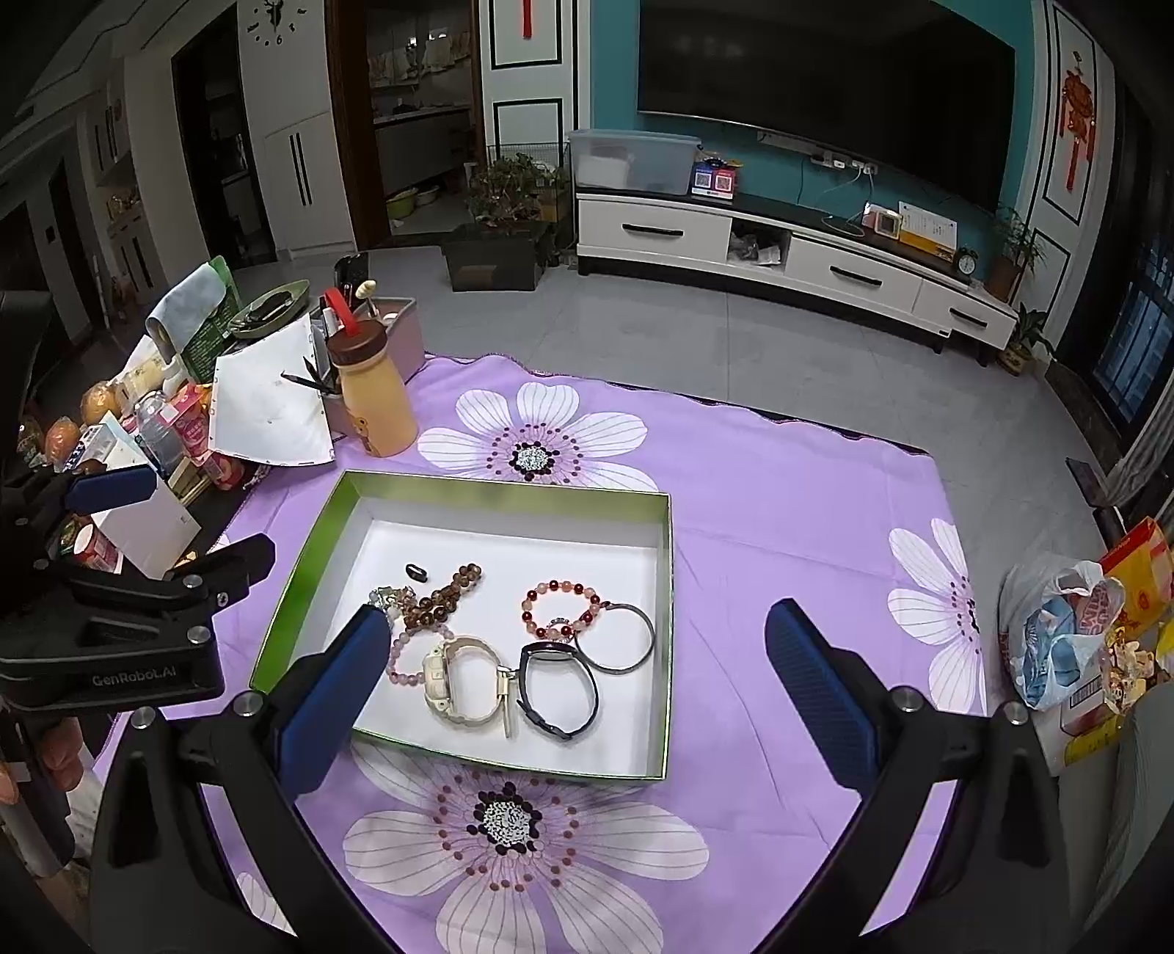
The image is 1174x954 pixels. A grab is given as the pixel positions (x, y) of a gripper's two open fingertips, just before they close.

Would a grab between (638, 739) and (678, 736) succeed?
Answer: Yes

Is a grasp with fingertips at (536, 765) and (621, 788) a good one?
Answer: No

